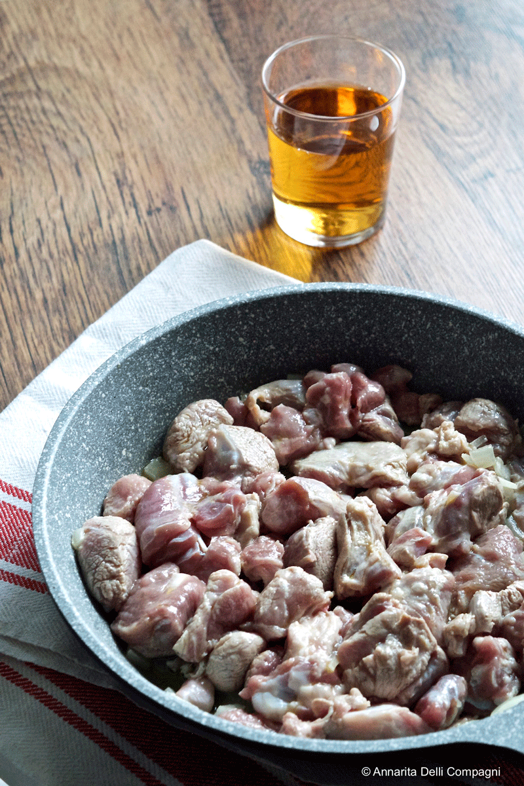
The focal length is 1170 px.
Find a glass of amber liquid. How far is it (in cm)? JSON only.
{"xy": [331, 136], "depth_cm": 58.2}
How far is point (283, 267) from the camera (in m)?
0.632
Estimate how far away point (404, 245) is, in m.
0.644
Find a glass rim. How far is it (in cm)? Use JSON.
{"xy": [334, 38], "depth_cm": 62.3}
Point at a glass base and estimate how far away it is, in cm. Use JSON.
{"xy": [328, 223], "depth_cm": 62.7}
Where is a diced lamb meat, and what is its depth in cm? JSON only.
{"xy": [355, 465], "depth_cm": 51.9}
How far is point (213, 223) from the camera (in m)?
0.658
